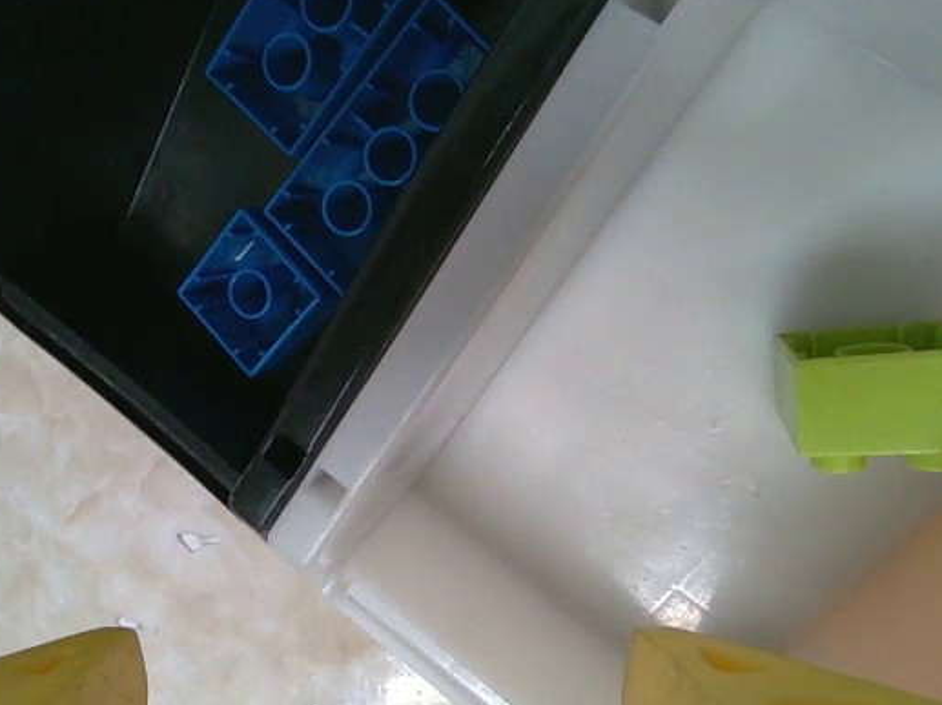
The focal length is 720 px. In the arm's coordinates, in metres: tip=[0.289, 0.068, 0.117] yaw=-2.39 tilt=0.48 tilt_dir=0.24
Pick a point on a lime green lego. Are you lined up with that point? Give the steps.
Lime green lego: pixel (868, 392)
Going straight down, the gripper lands at: (547, 445)
Gap right in the picture: about 0.063 m
Gap up in the picture: about 0.026 m
Picture right, in the arm's axes = (cos(yaw), sin(yaw)) = (cos(-2.39), sin(-2.39)) = (-0.731, -0.683)
Picture up, in the arm's axes = (-sin(yaw), cos(yaw)) = (0.683, -0.731)
Move = gap right * picture right + gap up * picture up = 0.063 * (-0.731, -0.683) + 0.026 * (0.683, -0.731) = (-0.028, -0.062) m
New position = tip + move = (0.289, 0.068) + (-0.028, -0.062) = (0.261, 0.006) m
Length of the move = sqrt((-0.028)^2 + (-0.062)^2) = 0.068 m
Lined up (within 0.02 m)? 0.068 >= 0.02, so no
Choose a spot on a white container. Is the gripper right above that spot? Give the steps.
White container: pixel (560, 470)
Going straight down, the gripper lands at: (547, 445)
Gap right in the picture: about 0.004 m
Gap up in the picture: about -0.006 m
Picture right, in the arm's axes = (cos(yaw), sin(yaw)) = (cos(-2.39), sin(-2.39)) = (-0.731, -0.683)
Picture up, in the arm's axes = (-sin(yaw), cos(yaw)) = (0.683, -0.731)
Move = gap right * picture right + gap up * picture up = 0.004 * (-0.731, -0.683) + (-0.006) * (0.683, -0.731) = (-0.007, 0.002) m
New position = tip + move = (0.289, 0.068) + (-0.007, 0.002) = (0.282, 0.070) m
Length of the move = sqrt((-0.007)^2 + 0.002^2) = 0.007 m
Lined up (within 0.02 m)? 0.007 < 0.02, so yes
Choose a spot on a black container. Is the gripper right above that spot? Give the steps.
Black container: pixel (55, 146)
Going straight down, the gripper lands at: (547, 445)
Gap right in the picture: about -0.115 m
Gap up in the picture: about 0.075 m
Picture right, in the arm's axes = (cos(yaw), sin(yaw)) = (cos(-2.39), sin(-2.39)) = (-0.731, -0.683)
Picture up, in the arm's axes = (-sin(yaw), cos(yaw)) = (0.683, -0.731)
Move = gap right * picture right + gap up * picture up = -0.115 * (-0.731, -0.683) + 0.075 * (0.683, -0.731) = (0.135, 0.024) m
New position = tip + move = (0.289, 0.068) + (0.135, 0.024) = (0.424, 0.092) m
Length of the move = sqrt(0.135^2 + 0.024^2) = 0.137 m
Lined up (within 0.02 m)? 0.137 >= 0.02, so no
